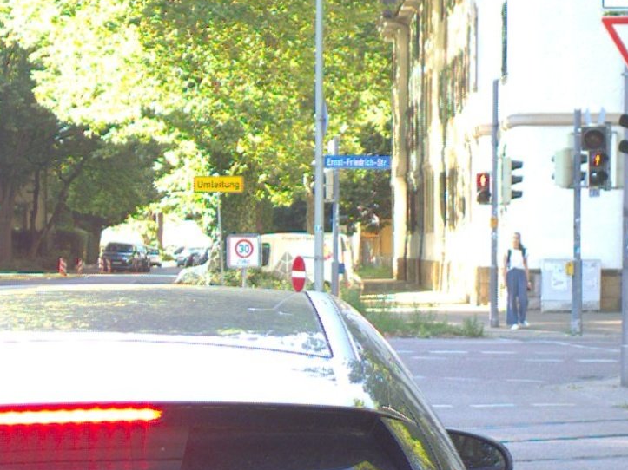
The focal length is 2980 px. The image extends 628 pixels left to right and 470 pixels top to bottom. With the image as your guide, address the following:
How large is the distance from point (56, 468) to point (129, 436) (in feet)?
0.38

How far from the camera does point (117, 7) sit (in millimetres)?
70762

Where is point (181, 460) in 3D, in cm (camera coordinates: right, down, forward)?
(-19, 31, 416)

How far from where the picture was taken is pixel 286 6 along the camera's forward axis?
65.2 meters

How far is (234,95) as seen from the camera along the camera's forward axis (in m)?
64.4

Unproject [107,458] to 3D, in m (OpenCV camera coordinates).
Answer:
(-0.29, 0.31, 4.09)

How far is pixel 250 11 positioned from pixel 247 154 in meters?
6.41

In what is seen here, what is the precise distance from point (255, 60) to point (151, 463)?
7118cm

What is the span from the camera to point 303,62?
6717 centimetres

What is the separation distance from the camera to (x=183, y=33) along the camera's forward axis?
76.4 metres

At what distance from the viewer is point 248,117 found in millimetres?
62666

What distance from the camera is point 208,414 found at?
165 inches

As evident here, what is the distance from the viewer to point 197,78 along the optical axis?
75.0 m

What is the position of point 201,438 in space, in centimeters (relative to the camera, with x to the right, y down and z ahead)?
(-16, 28, 416)

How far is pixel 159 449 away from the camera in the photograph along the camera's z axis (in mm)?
4198
